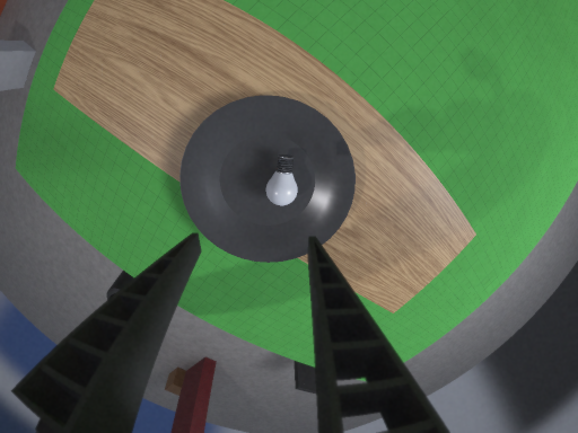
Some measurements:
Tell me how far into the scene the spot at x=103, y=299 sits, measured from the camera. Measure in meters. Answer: The spot at x=103, y=299 has a depth from the camera of 1.523 meters.
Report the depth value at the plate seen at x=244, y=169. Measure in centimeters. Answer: In this image, the depth of the plate seen at x=244, y=169 is roughly 25.9 centimeters.
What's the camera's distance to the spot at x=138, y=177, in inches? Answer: The spot at x=138, y=177 lies at roughly 10.3 inches from the camera.
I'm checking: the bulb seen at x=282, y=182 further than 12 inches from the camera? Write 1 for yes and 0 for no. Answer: 0
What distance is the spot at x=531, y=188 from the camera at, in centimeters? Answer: The depth of the spot at x=531, y=188 is 28.0 centimeters.
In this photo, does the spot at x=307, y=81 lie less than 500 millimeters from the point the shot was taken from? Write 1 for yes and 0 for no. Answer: 1
